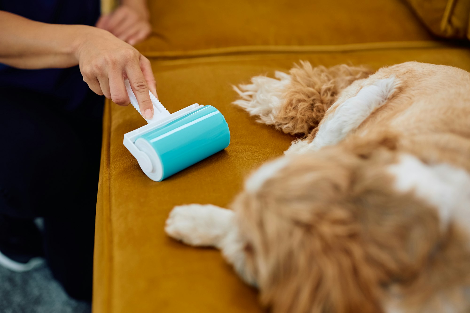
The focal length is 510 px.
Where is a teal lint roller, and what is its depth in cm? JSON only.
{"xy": [175, 137], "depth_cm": 59.7}
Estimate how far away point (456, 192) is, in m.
0.469
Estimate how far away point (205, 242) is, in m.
0.543
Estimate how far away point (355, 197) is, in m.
0.468
